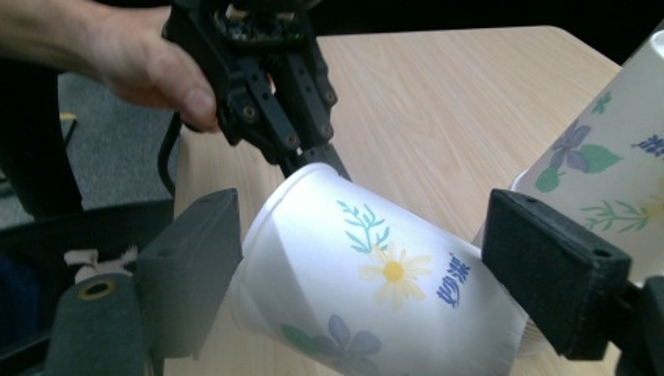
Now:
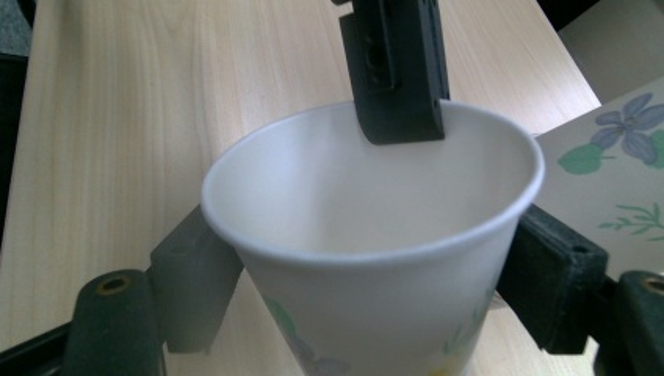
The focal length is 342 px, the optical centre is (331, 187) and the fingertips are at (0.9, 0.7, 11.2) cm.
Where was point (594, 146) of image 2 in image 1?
[552, 167]
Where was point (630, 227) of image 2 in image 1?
[599, 225]
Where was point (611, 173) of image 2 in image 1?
[567, 185]
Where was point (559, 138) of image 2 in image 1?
[535, 167]
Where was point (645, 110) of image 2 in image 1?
[575, 132]
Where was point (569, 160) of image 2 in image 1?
[540, 182]
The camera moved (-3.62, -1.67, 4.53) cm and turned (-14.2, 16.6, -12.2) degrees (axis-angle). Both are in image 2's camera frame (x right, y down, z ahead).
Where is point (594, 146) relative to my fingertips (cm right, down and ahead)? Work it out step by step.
Same point in image 1: (552, 167)
Lens distortion: small
Without the rotation = (552, 167) rotated by (14.2, -16.6, 12.2) degrees = (443, 121)
Disparity in x = 443 - 594 = -151 px
Pixels from centre = 443 - 331 = 112 px
Depth = (focal length * move right - pixels from centre * move ahead) / disparity = (342 * (-3.62) - 112 * 4.53) / (-151) = (-1238.04 - 507.36) / (-151) = -1745.4 / (-151) = 11.6 cm
Right of the camera = (x - centre x) * depth / focal length = (594 - 331) * 11.6 / 342 = 8.9 cm
Down from the camera = (y - centre y) * depth / focal length = (146 - 187) * 11.6 / 342 = -1.4 cm
From the fingertips = (right, down, depth) - fingertips = (8.9, -1.4, 11.6) - (0.9, 0.7, 11.2) = (8.0, -2.1, 0.4) cm
Between the fingers? no
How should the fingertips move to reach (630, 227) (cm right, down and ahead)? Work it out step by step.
Same point in image 1: (599, 225)
Lens distortion: small
Without the rotation = (599, 225) rotated by (14.2, -16.6, 12.2) degrees = (461, 178)
Disparity in x = 461 - 630 = -169 px
Pixels from centre = 461 - 331 = 130 px
Depth = (focal length * move right - pixels from centre * move ahead) / disparity = (342 * (-3.62) - 130 * 4.53) / (-169) = (-1238.04 - 588.9) / (-169) = -1826.94 / (-169) = 10.8 cm
Right of the camera: about 9.6 cm
Down from the camera: about 1.3 cm
From the fingertips = (right, down, depth) - fingertips = (9.6, 1.3, 10.8) - (0.9, 0.7, 11.2) = (8.7, 0.6, -0.4) cm
Between the fingers? no
